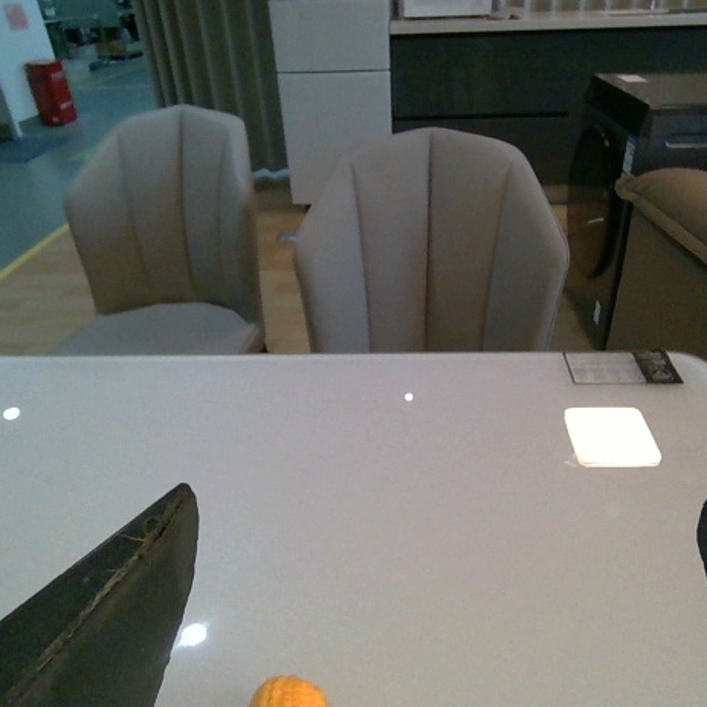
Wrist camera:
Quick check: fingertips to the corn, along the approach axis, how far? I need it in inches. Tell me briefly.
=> Looks like 5 inches.
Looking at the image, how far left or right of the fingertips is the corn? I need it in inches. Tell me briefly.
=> 3 inches left or so.
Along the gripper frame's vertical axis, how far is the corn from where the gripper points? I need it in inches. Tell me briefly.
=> Shift 10 inches down to line up.
